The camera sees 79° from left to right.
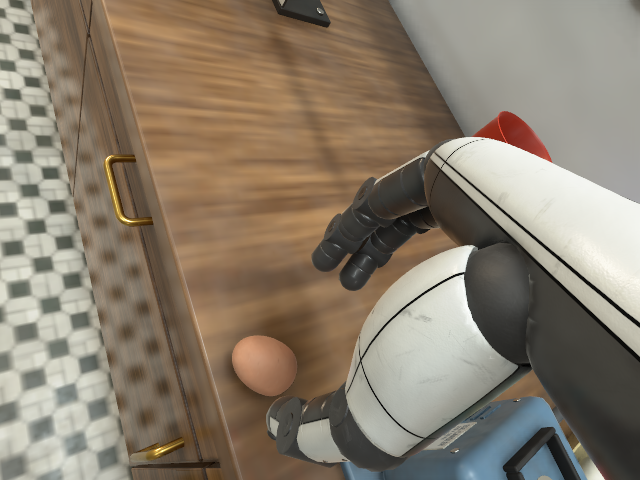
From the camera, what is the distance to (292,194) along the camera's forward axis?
1.453 ft

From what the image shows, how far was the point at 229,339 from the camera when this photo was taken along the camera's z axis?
0.33 m

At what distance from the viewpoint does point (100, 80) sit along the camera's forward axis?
59.1 cm

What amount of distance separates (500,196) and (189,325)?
0.28 metres

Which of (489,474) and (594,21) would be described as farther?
(594,21)

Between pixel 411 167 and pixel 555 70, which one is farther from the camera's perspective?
pixel 555 70

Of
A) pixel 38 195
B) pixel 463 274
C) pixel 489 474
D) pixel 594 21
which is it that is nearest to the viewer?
pixel 463 274

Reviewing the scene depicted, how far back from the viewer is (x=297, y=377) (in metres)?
0.35

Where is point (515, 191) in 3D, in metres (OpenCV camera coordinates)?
(0.054, -0.013, 0.107)

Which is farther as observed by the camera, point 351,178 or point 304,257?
point 351,178

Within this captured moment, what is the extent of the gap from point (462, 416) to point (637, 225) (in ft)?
0.21

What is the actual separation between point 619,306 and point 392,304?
5.3 cm

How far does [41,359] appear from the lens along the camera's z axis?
3.090 ft

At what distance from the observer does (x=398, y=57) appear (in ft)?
2.45

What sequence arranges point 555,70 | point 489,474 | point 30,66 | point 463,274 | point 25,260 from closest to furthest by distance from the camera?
point 463,274 < point 489,474 < point 555,70 < point 25,260 < point 30,66

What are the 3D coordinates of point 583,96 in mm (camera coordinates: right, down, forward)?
(404, -220, 594)

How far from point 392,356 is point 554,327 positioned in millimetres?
42

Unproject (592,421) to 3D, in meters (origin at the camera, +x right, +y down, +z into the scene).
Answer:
(0.051, 0.034, 0.073)

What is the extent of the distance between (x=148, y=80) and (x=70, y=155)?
0.67m

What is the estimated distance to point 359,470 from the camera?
0.33 meters

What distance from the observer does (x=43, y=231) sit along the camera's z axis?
1.07 metres

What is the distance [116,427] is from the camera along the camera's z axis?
96.0 centimetres

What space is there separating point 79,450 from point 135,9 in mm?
951
